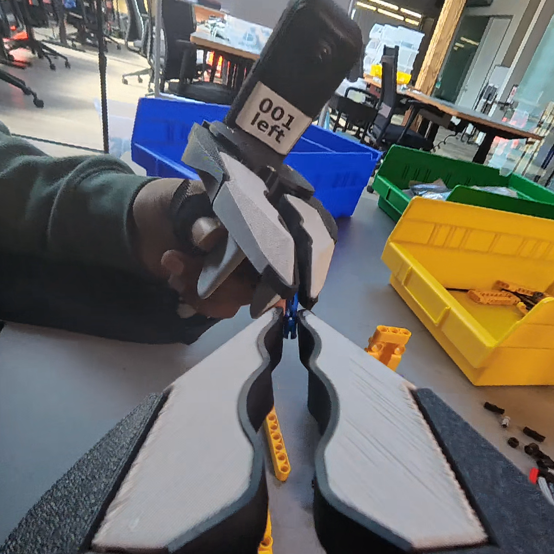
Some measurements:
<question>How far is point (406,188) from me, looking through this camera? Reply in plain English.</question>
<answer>79.1 centimeters.</answer>
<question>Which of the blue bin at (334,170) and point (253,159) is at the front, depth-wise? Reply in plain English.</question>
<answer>Point (253,159).</answer>
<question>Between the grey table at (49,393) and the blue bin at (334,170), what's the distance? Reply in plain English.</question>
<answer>45.7 centimeters</answer>
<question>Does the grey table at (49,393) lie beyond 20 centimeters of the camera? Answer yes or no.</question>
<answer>Yes</answer>
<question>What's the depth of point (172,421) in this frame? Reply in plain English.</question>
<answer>Point (172,421) sits about 8.3 centimeters away.</answer>
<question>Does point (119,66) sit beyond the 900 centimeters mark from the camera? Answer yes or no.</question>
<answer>No</answer>
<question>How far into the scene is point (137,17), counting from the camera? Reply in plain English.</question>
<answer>Roughly 481.2 centimeters from the viewpoint.</answer>
